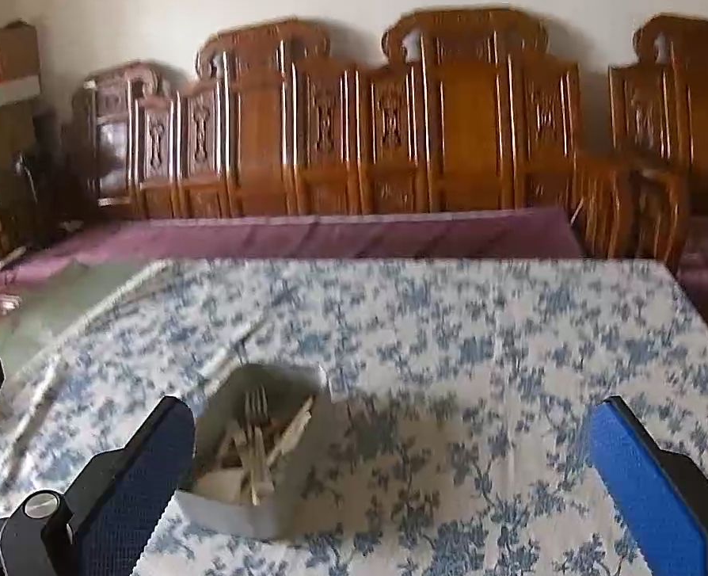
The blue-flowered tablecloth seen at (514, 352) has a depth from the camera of 618 mm.
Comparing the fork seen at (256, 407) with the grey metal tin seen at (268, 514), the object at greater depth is the fork.
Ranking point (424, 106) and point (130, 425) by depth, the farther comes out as point (424, 106).
